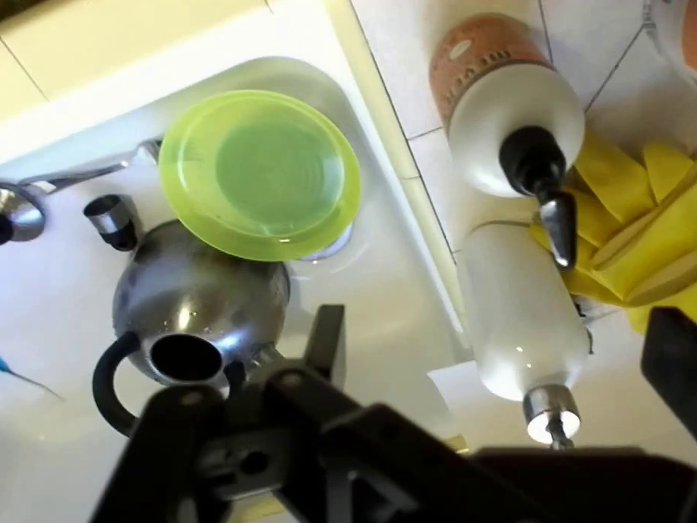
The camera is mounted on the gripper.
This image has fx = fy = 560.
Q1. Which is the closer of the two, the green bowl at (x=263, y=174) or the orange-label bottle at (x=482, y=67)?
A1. The orange-label bottle is closer.

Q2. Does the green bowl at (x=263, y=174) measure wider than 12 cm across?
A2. Yes.

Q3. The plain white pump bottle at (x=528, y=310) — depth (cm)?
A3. About 37 cm from the camera.

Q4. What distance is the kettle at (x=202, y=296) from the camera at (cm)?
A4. I'd say 59 cm.

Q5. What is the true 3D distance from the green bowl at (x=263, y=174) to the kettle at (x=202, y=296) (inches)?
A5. It comes to 6 in.

